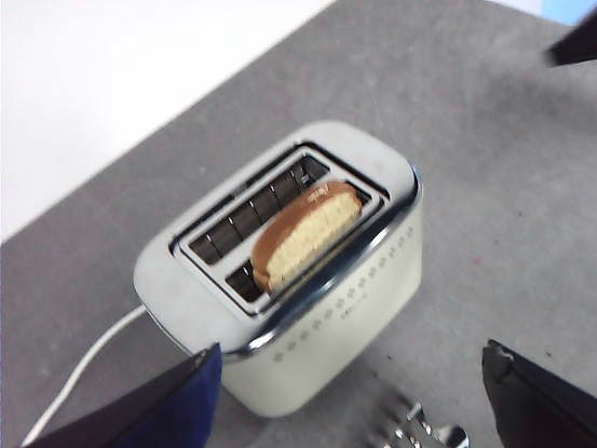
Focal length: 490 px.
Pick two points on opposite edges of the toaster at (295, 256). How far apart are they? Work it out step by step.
Real span ≈ 21.5 cm
Endpoints: (226, 180), (370, 339)
Span in the image = √((370 − 226)² + (339 − 180)²) = 215 px
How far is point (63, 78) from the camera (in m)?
0.638
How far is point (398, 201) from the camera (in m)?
0.423
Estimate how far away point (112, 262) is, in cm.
65.1
